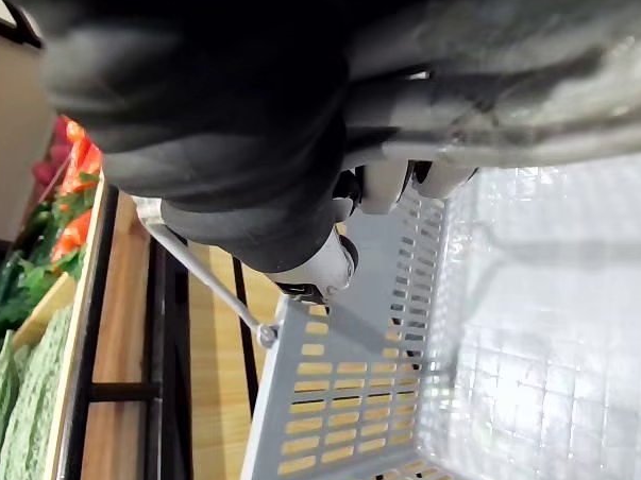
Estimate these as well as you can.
Which is the more faraway one, point (349, 352) or point (479, 240)?
[A] point (349, 352) [B] point (479, 240)
B
Find out if point (482, 337) is farther than 100 mm from the camera
[A] No [B] Yes
B
If I'm looking through this camera, how far away is point (332, 361)?
[A] 235 mm [B] 113 mm
A
